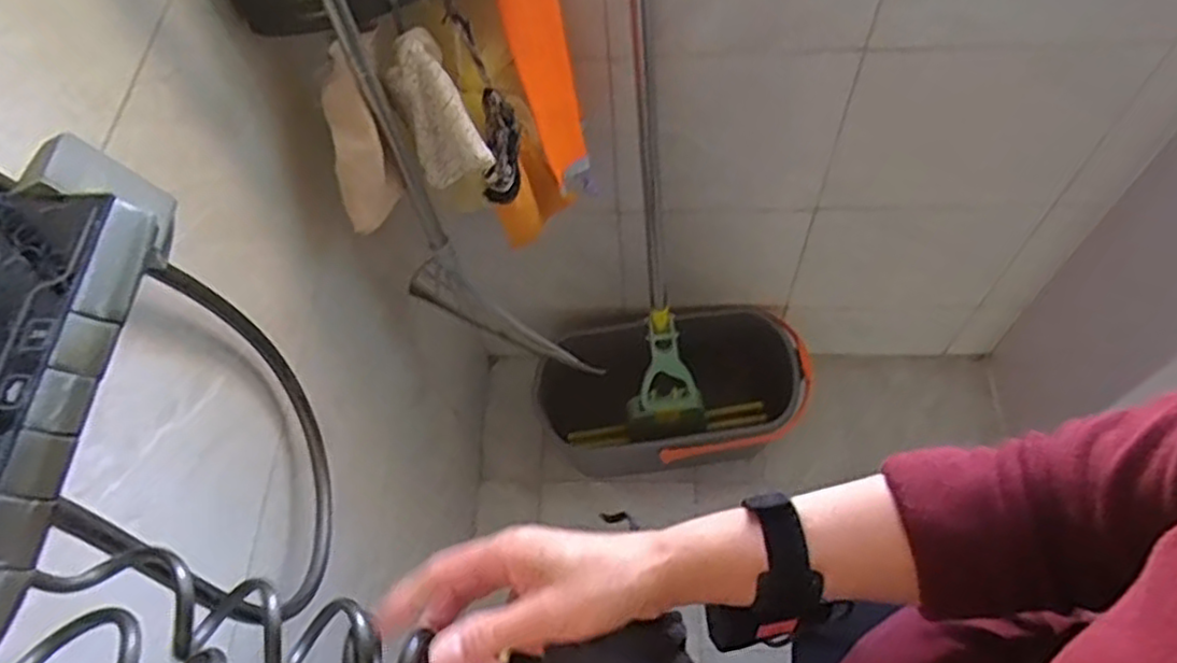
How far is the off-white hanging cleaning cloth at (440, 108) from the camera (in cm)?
72.1
